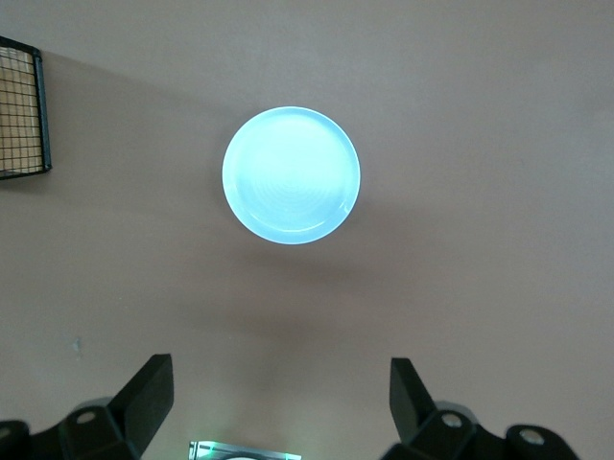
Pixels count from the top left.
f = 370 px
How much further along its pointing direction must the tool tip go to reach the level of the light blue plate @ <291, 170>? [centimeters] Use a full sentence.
Measured along the approach axis, the fingertips are short of the light blue plate @ <291, 170> by 36.1 centimeters.
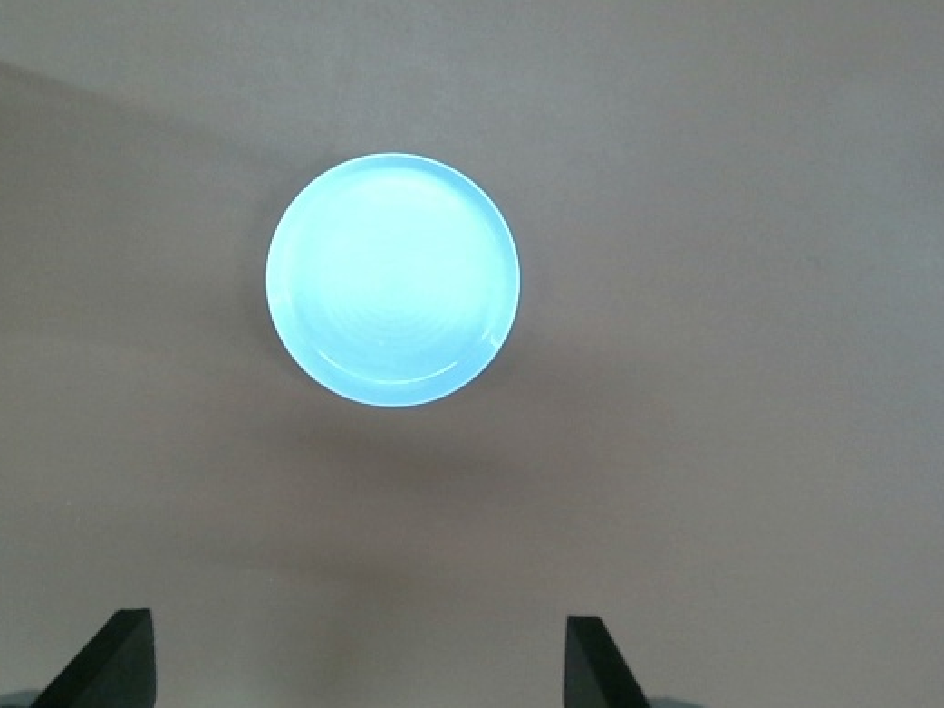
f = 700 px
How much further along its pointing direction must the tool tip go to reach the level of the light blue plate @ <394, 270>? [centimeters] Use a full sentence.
Measured along the approach axis, the fingertips are short of the light blue plate @ <394, 270> by 37.4 centimeters.
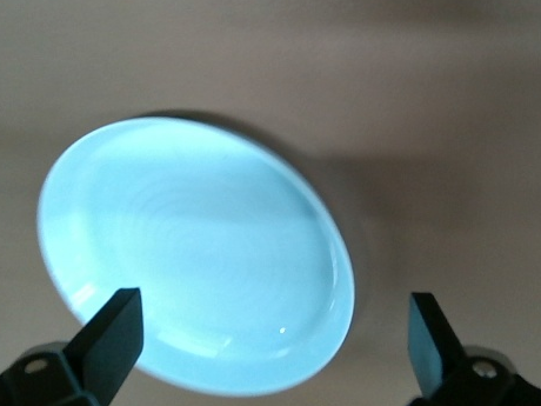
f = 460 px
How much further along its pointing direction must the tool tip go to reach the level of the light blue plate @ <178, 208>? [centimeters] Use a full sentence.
Measured along the approach axis, the fingertips are short of the light blue plate @ <178, 208> by 9.3 centimeters.
